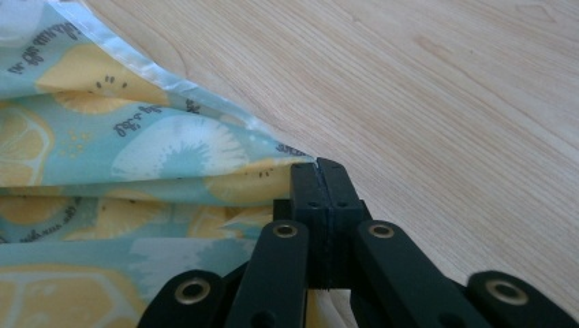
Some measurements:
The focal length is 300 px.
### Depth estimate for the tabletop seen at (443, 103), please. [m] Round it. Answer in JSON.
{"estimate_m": 0.15}

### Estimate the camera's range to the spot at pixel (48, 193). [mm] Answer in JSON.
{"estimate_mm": 122}

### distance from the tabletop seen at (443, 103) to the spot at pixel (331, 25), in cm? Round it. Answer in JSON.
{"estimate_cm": 8}

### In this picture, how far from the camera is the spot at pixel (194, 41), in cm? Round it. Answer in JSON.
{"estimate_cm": 18}

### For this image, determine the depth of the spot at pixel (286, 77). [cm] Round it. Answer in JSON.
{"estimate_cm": 16}

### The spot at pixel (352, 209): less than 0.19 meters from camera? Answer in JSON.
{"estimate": true}

